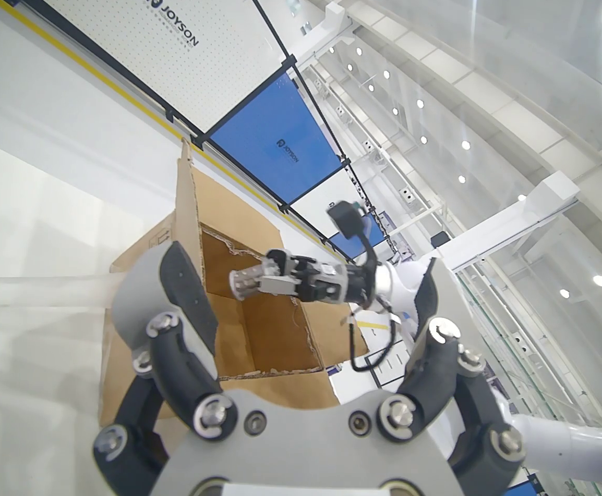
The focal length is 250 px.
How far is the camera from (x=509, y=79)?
13.752ft

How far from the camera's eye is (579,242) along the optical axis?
4.272 m

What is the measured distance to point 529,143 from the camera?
4.129 meters

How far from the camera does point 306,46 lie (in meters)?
5.669

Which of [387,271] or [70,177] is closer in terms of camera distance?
[387,271]

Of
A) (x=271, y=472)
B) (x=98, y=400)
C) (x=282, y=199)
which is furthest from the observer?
(x=282, y=199)

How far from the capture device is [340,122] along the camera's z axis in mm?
6683

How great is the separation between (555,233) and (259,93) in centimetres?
617.7

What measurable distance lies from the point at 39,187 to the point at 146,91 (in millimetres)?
2099

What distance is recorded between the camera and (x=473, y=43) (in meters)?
4.325

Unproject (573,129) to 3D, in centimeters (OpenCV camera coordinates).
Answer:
(463.0, -202.5, 371.3)

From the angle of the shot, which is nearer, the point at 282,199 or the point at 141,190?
the point at 141,190

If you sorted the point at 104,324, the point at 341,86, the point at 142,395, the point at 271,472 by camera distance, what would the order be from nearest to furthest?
the point at 271,472
the point at 142,395
the point at 104,324
the point at 341,86

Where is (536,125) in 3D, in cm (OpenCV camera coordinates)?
(425.8, -222.2, 411.4)

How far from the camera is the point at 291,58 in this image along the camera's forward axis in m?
2.123

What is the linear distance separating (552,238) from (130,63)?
7.277 m

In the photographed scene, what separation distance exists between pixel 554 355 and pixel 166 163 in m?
8.030

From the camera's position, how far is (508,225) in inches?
173.38

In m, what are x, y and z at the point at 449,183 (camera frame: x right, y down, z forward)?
(3.906, -1.713, 6.397)

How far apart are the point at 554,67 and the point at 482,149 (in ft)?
6.057

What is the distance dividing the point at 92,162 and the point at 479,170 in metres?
6.706

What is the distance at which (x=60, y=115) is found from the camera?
48.55 inches

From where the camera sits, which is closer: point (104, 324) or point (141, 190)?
point (104, 324)
